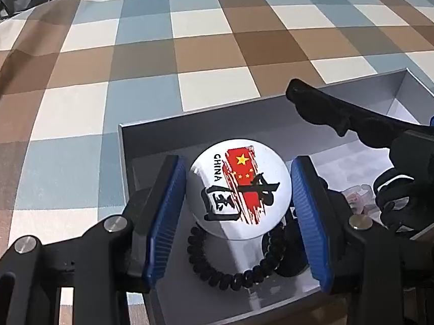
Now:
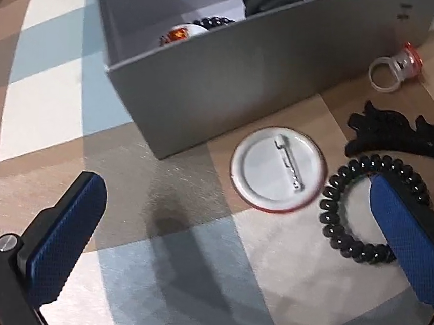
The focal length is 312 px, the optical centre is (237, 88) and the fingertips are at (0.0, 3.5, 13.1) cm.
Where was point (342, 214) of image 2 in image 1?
out of view
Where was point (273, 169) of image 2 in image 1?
out of view
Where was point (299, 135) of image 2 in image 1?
out of view
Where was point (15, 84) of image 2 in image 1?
[21, 214]
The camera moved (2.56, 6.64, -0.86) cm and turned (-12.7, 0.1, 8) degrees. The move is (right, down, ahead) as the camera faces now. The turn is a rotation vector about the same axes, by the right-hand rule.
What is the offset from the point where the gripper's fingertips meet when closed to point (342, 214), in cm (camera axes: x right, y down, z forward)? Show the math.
Match in image 1: out of view, so can't triangulate
Depth ≈ 12.1 cm
Right of the camera ≈ 4.5 cm
Down from the camera ≈ 5.4 cm
From the fingertips = (right, down, depth) − fingertips = (4.5, 5.4, 12.1) − (0.0, 3.5, 13.1) = (4.5, 1.9, -1.0) cm
Between the fingers? maybe
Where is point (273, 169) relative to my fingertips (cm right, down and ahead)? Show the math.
Match in image 1: out of view, so can't triangulate
Depth ≈ 13.4 cm
Right of the camera = (x − centre x) × depth ÷ focal length = (273 − 237) × 13.4 ÷ 312 = 1.5 cm
Down from the camera = (y − centre y) × depth ÷ focal length = (169 − 88) × 13.4 ÷ 312 = 3.5 cm
From the fingertips = (right, down, depth) − fingertips = (1.5, 3.5, 13.4) − (0.0, 3.5, 13.1) = (1.5, 0.0, 0.3) cm
Between the fingers? yes
